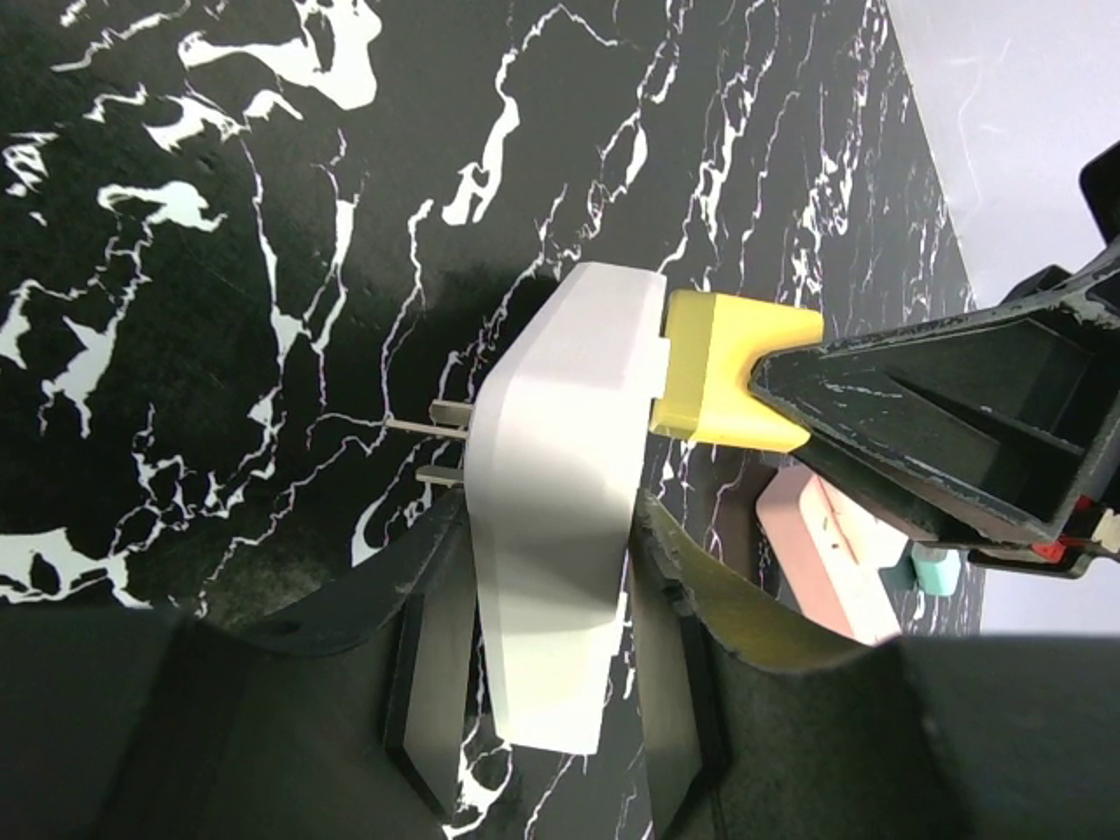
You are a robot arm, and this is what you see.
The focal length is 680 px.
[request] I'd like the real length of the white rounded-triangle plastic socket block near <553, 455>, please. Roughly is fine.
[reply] Roughly 0.14 m.
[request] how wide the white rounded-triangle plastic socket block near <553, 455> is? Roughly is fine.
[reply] 0.03 m or so.
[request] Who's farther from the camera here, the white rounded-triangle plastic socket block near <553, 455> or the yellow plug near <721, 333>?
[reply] The yellow plug is the farther one.
